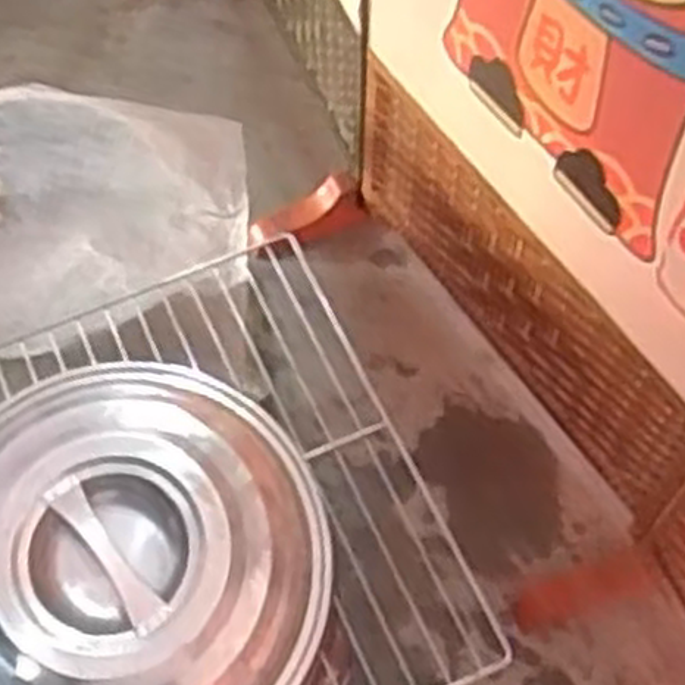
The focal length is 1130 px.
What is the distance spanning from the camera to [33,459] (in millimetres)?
854

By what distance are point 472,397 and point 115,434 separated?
550 millimetres

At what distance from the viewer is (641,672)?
1.176 metres

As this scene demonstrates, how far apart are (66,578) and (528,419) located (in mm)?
650

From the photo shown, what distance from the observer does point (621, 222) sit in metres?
0.874

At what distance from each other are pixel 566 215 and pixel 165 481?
394 mm

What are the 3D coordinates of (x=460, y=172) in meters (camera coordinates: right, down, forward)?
(0.113, -0.165, 1.086)

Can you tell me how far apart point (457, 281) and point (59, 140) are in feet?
1.493

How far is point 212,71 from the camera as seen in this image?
1.546 m

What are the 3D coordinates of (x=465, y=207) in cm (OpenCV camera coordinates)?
(12.2, -13.6, 113.2)

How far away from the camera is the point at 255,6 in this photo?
1528 millimetres

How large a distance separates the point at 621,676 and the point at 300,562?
0.467 metres

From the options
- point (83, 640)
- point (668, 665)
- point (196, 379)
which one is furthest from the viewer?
point (668, 665)

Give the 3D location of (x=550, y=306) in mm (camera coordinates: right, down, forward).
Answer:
(195, -36, 1081)

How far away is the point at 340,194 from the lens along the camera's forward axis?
53.60 inches

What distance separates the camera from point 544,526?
122.1 centimetres

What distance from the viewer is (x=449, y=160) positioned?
1095 mm

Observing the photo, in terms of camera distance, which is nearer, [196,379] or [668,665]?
[196,379]

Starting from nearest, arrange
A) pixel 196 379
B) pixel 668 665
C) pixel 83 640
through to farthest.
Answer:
pixel 83 640 → pixel 196 379 → pixel 668 665

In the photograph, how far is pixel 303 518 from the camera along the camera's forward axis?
0.873 m

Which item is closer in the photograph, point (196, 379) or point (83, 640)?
point (83, 640)

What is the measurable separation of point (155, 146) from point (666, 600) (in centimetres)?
68.7
